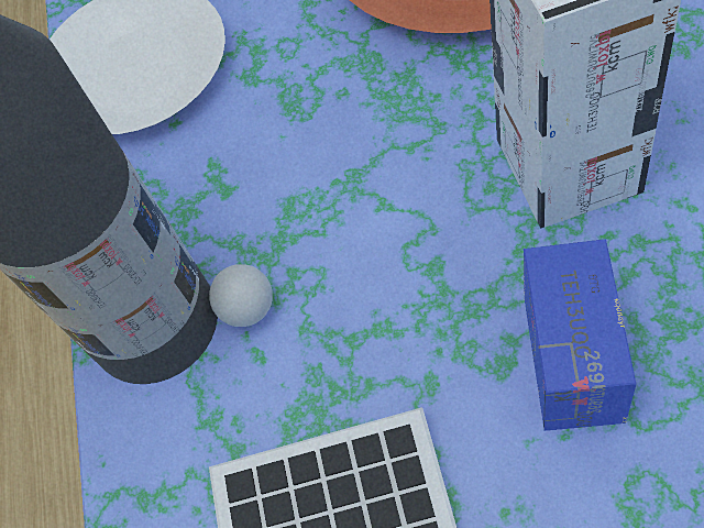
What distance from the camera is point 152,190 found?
0.660 metres

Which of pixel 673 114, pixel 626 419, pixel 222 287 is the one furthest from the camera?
pixel 673 114

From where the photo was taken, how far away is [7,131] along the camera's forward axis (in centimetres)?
38.2

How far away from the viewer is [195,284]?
0.558 m

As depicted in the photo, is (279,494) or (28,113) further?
(279,494)

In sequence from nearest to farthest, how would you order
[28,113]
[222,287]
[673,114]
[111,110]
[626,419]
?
[28,113]
[626,419]
[222,287]
[673,114]
[111,110]

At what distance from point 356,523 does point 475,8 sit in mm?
388

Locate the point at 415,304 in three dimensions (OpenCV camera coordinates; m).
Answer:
(0.040, 0.025, 0.580)

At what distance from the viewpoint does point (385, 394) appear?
0.553 m

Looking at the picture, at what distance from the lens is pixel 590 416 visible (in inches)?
19.97

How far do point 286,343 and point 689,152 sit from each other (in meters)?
0.291

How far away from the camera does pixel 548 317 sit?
0.493m

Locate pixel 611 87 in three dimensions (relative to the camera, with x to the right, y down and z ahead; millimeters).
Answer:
(138, -94, 487)

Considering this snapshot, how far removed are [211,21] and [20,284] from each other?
1.020 ft

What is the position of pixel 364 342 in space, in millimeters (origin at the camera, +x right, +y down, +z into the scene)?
(8, 49, 573)

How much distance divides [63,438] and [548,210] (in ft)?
3.962

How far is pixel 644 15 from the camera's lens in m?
0.446

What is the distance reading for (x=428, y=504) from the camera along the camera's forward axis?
50.0 centimetres

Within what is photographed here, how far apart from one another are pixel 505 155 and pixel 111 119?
29.4cm

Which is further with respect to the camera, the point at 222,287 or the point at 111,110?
the point at 111,110

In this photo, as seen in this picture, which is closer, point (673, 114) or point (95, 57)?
point (673, 114)

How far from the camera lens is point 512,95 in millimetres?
542

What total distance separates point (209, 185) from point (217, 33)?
0.421 ft
